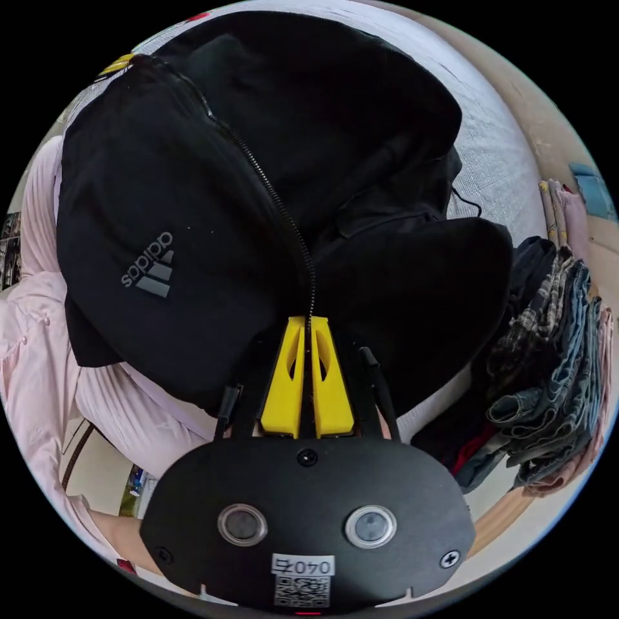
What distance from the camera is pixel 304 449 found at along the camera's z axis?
4.6cm

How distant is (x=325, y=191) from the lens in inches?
5.63

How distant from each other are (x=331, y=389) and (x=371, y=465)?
0.116ft

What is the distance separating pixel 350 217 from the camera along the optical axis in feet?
0.479

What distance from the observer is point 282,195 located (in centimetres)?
13.9

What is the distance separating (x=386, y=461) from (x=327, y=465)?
1.8 cm

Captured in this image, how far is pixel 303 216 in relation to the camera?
0.484 feet

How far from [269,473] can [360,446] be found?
28 mm

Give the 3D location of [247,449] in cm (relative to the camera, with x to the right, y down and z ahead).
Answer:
(-1.9, 4.1, 4.4)

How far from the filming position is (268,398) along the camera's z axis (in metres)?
0.067

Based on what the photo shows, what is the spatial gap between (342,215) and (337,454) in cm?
16.9

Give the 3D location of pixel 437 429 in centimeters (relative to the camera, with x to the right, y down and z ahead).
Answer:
(29.9, 26.5, 30.9)

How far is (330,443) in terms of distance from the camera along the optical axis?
4.7cm

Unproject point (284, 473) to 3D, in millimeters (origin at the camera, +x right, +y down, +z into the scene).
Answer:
(-7, 45, 39)

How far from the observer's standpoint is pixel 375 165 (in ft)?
0.431

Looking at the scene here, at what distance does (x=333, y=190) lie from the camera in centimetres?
14.3
